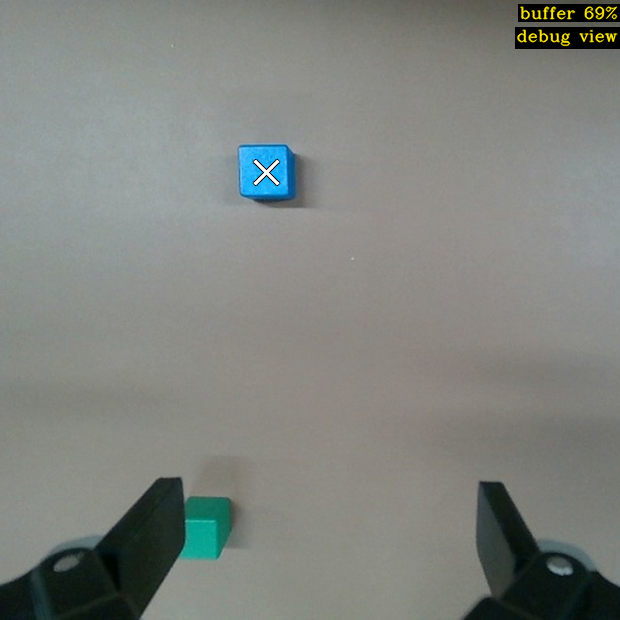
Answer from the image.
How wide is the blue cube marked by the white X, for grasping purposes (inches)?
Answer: My estimate is 2.2 in.
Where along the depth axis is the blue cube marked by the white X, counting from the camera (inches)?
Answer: 19.3 in.
